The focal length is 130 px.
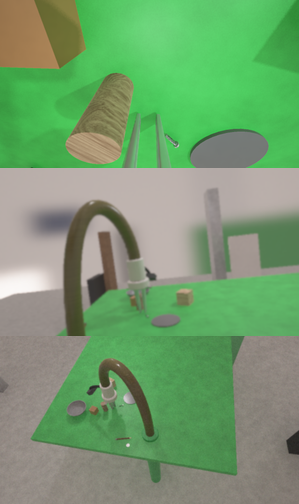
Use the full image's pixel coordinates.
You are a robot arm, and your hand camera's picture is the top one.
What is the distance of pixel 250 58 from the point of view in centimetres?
10.6

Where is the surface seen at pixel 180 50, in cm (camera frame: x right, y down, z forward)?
(2.5, -2.6, 10.3)

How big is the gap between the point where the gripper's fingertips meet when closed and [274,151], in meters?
0.182

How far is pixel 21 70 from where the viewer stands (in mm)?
113

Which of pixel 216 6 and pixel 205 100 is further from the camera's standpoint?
pixel 205 100

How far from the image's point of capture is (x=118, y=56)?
0.347 feet

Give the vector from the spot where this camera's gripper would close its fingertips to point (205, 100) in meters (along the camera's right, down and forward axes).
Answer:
(0.057, -0.021, -0.010)

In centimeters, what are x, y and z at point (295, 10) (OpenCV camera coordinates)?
(9.8, -4.9, 8.8)

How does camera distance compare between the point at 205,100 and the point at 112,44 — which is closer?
the point at 112,44

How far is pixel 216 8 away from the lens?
0.087m

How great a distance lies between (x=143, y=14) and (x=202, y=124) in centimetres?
12.8

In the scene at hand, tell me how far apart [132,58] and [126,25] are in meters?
0.026

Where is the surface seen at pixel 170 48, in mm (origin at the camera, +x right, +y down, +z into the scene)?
(16, -28, 102)

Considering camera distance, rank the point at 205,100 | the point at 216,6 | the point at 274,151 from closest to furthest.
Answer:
the point at 216,6, the point at 205,100, the point at 274,151

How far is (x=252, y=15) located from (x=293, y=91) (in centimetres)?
9.2

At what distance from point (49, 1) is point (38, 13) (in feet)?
0.036

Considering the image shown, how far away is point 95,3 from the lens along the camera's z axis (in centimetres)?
8.6

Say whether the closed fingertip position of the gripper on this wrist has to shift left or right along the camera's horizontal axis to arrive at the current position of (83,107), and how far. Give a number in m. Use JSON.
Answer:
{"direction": "left", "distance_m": 0.068}

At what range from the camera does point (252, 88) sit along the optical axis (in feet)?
0.398

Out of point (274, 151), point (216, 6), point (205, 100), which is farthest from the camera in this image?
point (274, 151)

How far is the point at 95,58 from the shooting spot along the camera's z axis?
10.7 cm

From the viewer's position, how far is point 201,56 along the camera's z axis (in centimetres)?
10.5

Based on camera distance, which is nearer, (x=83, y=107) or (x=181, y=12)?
(x=181, y=12)

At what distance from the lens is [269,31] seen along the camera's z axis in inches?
3.72

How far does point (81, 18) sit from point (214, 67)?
10.9 centimetres

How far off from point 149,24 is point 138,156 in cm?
17.3

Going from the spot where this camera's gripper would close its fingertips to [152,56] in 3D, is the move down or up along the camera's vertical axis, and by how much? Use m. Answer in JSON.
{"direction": "up", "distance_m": 0.060}
